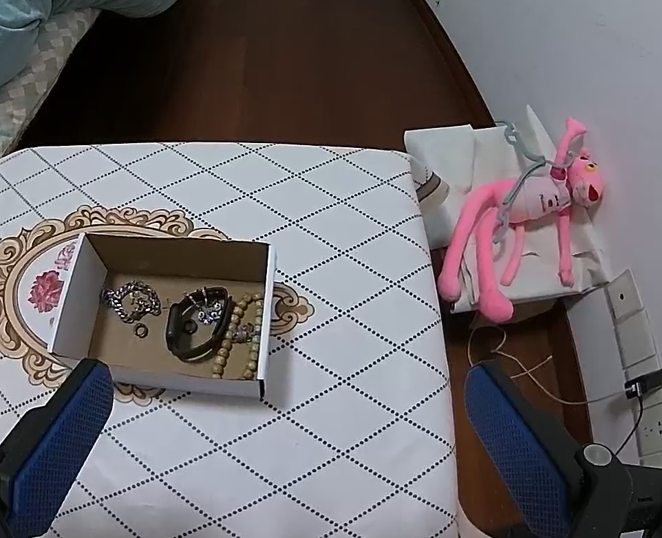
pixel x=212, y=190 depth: 46.0 cm
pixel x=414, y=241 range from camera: 46.3 cm
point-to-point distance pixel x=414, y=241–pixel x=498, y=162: 53.8 cm
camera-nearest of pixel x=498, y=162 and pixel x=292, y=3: pixel x=498, y=162
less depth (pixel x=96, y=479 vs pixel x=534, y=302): pixel x=96, y=479
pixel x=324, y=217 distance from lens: 46.2 cm
